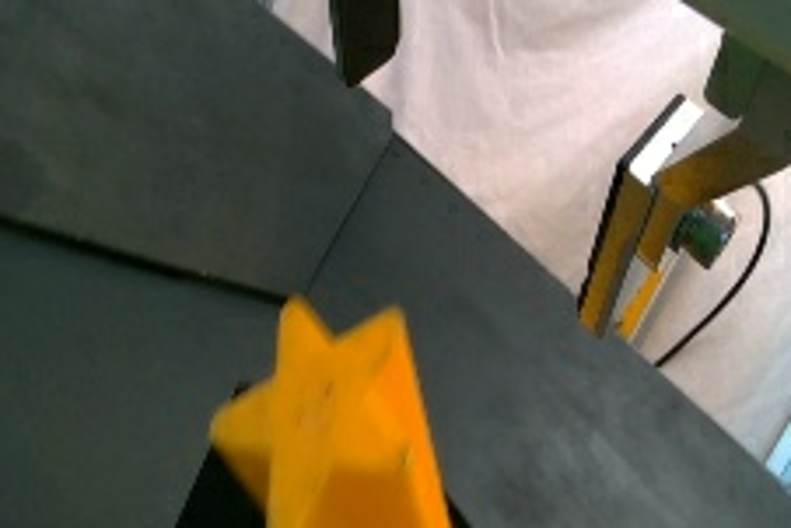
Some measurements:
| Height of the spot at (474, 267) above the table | 11.1 centimeters |
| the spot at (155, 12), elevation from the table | 11.8 centimeters |
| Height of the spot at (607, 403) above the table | 10.9 centimeters |
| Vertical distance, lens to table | 17.1 centimeters |
